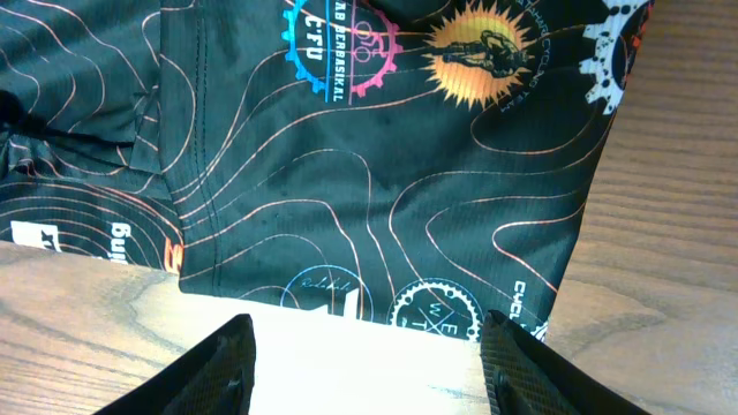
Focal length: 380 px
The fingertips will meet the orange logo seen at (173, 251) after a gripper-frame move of 10 centimeters left, 3 centimeters down and 9 centimeters forward.
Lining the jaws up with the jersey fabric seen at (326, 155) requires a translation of 2 centimeters left and 3 centimeters up.
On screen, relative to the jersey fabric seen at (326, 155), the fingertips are lower.
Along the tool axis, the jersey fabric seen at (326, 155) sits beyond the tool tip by 7 centimeters.
